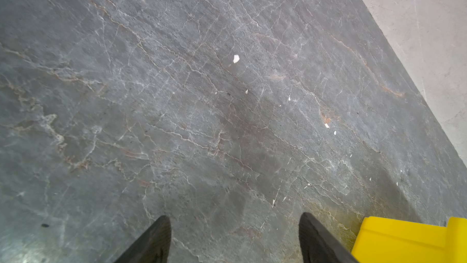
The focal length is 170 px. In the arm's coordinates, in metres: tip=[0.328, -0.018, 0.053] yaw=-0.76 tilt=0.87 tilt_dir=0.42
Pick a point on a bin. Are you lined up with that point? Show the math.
Bin: at (405, 249)
Spot straight below the gripper: (210, 217)
Error right in the image ≈ 0.156 m
Error up in the image ≈ -0.027 m
Image right, in the arm's axes = (cos(yaw), sin(yaw)) = (cos(-0.76), sin(-0.76)) = (0.725, -0.689)
Image up, in the arm's axes = (-sin(yaw), cos(yaw)) = (0.689, 0.725)
Move = error right × image right + error up × image up = 0.156 × (0.725, -0.689) + (-0.027) × (0.689, 0.725) = (0.094, -0.127) m
New position = tip + move = (0.328, -0.018) + (0.094, -0.127) = (0.422, -0.145) m
Distance to move = √(0.094² + (-0.127)²) = 0.158 m
Lined up (within 0.02 m)? 0.158 ≥ 0.02, so no
